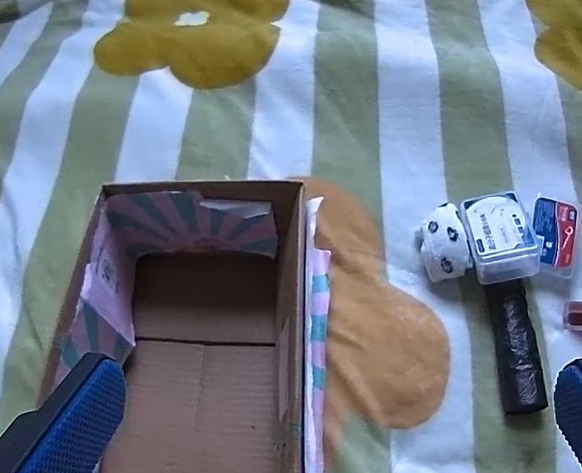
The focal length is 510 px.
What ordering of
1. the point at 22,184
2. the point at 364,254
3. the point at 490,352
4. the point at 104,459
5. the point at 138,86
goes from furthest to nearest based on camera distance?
the point at 138,86
the point at 22,184
the point at 364,254
the point at 490,352
the point at 104,459

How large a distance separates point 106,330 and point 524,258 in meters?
0.341

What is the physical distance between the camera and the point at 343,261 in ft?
1.513

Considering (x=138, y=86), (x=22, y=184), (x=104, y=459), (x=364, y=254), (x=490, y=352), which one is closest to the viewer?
(x=104, y=459)

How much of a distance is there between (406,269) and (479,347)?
99mm

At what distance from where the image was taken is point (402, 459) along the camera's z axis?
1.216 ft

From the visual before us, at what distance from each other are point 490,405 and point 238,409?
0.204 meters

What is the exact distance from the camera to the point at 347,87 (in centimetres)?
54.1

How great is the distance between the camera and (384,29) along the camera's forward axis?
0.597 metres

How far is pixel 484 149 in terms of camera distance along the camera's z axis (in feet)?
1.648

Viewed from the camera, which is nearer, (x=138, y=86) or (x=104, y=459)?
(x=104, y=459)

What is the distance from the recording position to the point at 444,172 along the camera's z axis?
50.1cm

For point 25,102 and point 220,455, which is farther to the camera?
point 25,102

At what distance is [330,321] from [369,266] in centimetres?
6.6

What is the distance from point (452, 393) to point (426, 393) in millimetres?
22

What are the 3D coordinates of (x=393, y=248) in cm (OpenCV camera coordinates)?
(9.5, 1.1, 46.9)

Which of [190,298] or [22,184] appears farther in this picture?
[22,184]

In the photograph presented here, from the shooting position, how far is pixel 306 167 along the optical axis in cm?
51.1

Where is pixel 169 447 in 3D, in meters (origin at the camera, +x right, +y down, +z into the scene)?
(-0.098, 0.165, 0.370)

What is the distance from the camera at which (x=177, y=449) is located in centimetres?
36.9

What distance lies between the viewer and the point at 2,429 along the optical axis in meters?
0.373

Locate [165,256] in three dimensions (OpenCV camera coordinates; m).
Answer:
(-0.115, 0.019, 0.461)

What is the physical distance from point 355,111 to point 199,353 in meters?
0.297
